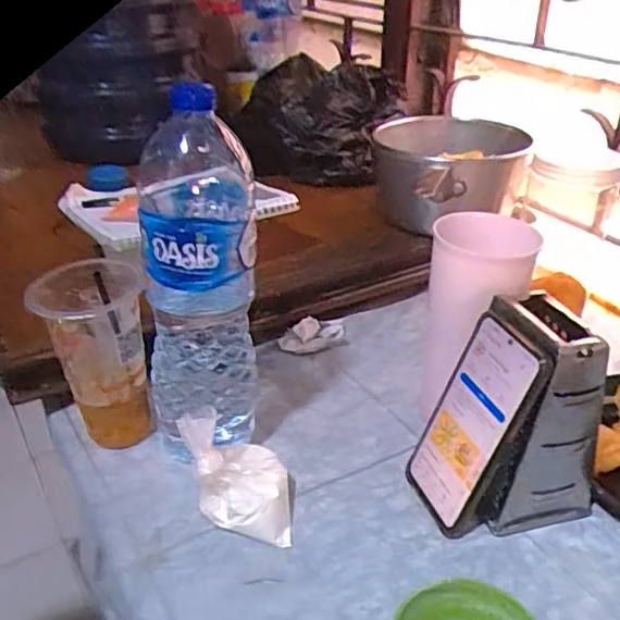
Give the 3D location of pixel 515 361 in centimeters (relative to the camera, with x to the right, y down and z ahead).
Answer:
(15.0, 3.8, 48.4)

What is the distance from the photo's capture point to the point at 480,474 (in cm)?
49.8

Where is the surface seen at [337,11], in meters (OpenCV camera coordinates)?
(0.052, -0.565, 1.249)

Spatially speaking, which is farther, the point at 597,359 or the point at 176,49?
the point at 176,49

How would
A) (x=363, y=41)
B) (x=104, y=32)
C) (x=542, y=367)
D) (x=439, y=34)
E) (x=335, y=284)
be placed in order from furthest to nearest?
(x=363, y=41)
(x=439, y=34)
(x=104, y=32)
(x=335, y=284)
(x=542, y=367)

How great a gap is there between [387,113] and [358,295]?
14.35 inches

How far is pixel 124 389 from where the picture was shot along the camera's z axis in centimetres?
55.7

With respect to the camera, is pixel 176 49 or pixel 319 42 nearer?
pixel 176 49

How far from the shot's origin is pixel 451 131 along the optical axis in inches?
34.88

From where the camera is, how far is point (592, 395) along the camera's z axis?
47.9cm

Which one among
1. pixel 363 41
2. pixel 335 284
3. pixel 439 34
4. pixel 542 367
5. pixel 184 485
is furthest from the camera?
pixel 363 41

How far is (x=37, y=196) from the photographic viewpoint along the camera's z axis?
0.892 m

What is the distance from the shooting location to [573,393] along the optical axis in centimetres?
47.4

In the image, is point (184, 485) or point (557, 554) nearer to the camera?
point (557, 554)

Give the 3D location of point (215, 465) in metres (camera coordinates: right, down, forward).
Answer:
(-0.073, 0.120, 0.512)

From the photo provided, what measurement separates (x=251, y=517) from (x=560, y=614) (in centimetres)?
23.1

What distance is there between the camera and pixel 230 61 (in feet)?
4.657

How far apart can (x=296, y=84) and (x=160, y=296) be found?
65.2 cm

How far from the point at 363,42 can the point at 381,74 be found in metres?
0.243

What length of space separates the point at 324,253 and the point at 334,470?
0.917 feet

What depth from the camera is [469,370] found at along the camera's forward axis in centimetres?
51.9

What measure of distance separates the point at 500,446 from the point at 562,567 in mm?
106

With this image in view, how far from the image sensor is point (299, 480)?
0.571m
